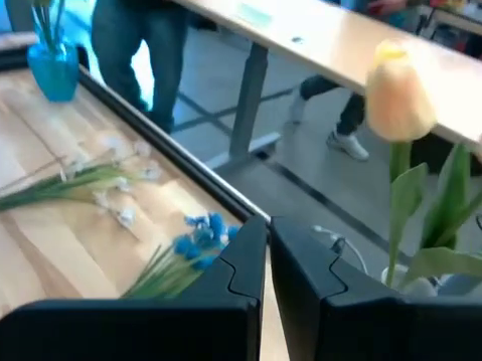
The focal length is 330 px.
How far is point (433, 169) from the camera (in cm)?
210.6
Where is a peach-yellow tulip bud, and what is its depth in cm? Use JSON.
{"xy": [402, 119], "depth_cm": 14.9}
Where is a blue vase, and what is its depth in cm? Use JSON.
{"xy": [53, 60], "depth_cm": 55.8}
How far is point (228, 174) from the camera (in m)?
1.829
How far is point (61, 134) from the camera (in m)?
0.547
